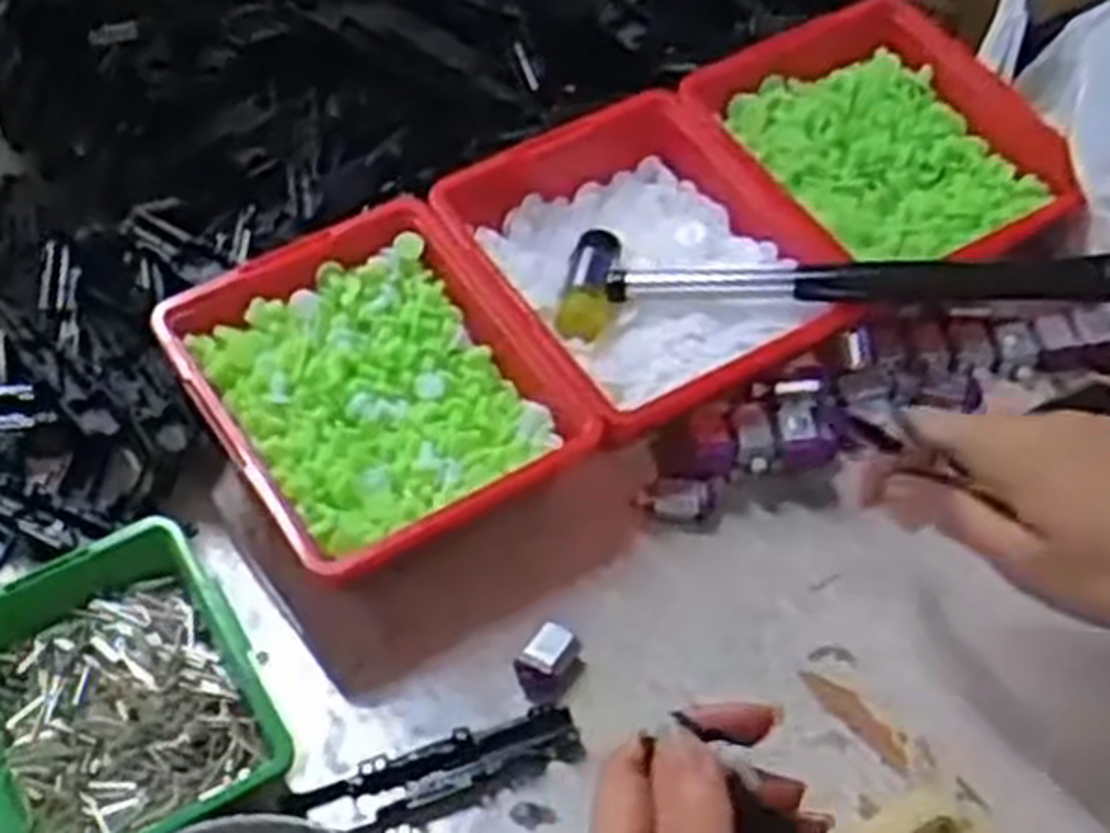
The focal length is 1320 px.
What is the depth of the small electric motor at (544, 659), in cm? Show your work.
Edge pixels: (576, 634), (525, 699)
True size ~ 3.4 cm
Apparent size = sqrt((576 - 525)**2 + (699 - 634)**2) = 83 px
Distance from the camera = focal length * true size / apparent size = 1320 * 3.4 / 83 = 54.1 cm
